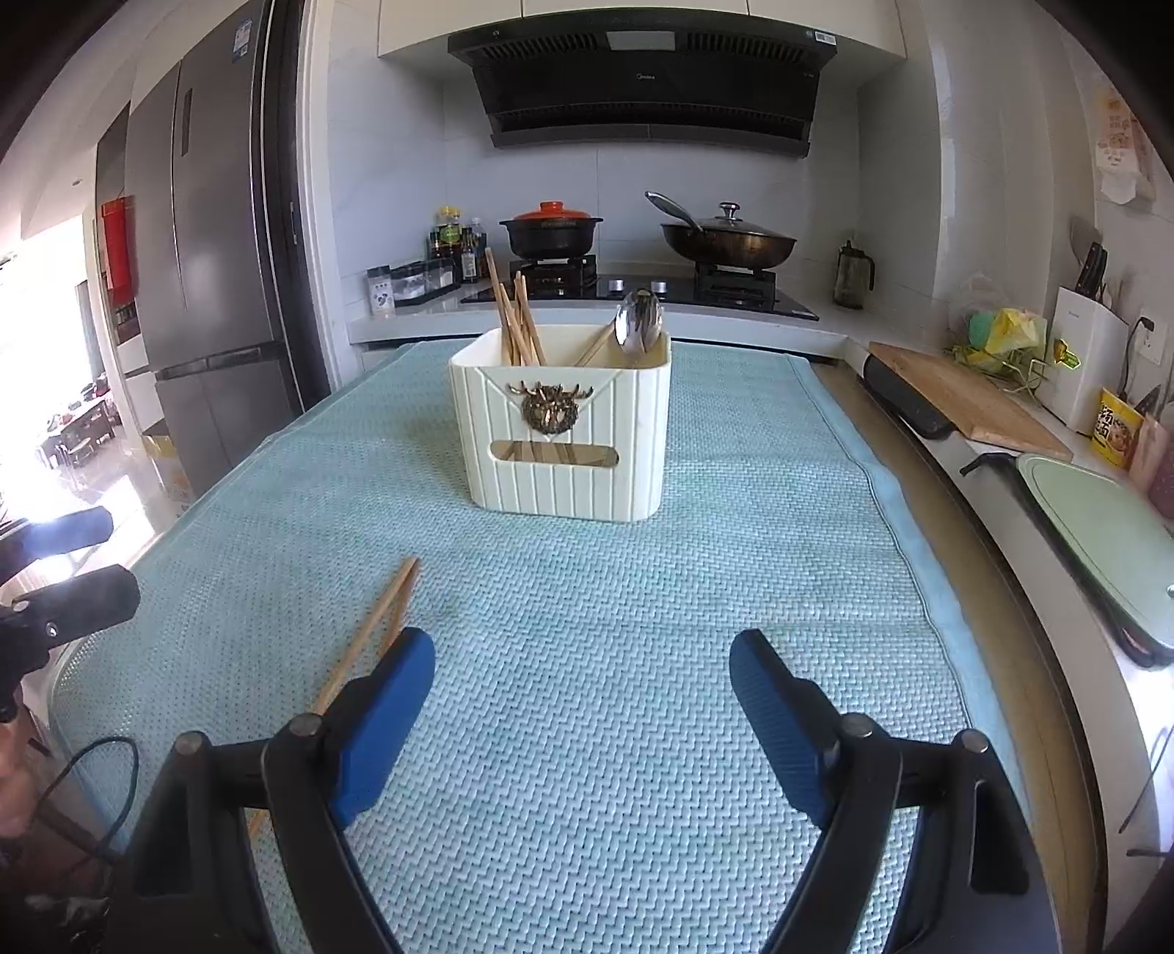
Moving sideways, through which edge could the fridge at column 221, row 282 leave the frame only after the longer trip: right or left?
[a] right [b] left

a

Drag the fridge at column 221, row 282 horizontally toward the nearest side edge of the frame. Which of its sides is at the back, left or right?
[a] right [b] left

a

